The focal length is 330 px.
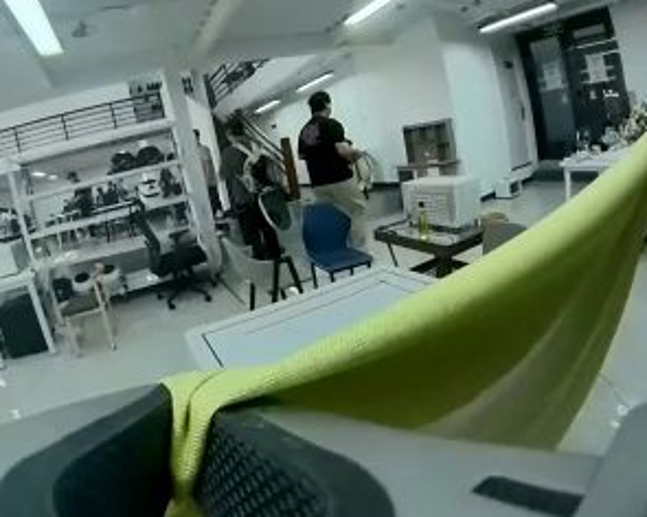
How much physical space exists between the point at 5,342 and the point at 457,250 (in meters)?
4.083

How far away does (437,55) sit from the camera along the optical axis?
18.394 ft

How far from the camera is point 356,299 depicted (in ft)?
4.193

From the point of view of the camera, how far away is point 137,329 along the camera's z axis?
308.3cm

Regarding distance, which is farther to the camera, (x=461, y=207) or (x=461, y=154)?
(x=461, y=154)

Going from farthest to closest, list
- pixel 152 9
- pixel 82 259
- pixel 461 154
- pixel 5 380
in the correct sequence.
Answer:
pixel 461 154
pixel 82 259
pixel 152 9
pixel 5 380

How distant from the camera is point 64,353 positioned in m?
2.581

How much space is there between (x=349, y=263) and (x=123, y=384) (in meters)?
2.086

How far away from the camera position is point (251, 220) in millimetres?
3912

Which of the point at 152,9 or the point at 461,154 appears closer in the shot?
the point at 152,9

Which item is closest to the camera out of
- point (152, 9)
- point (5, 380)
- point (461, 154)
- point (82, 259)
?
point (5, 380)

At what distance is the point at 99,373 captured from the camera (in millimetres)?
2338

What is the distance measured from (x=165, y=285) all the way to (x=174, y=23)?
347.4 centimetres

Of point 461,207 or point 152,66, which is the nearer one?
point 461,207

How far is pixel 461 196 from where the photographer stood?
7.849 feet

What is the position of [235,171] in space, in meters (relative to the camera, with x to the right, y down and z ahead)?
(-0.943, -0.982, 3.629)

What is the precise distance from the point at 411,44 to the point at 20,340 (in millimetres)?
7572

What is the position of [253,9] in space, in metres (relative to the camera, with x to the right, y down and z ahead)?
(-0.643, -3.165, 3.607)

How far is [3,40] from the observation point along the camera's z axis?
5.968 feet

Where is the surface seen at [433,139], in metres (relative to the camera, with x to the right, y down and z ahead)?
(2.112, -2.122, 6.325)

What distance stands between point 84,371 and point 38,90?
3.857 metres

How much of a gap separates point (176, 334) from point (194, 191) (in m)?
2.206

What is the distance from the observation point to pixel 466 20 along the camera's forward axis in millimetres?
5827
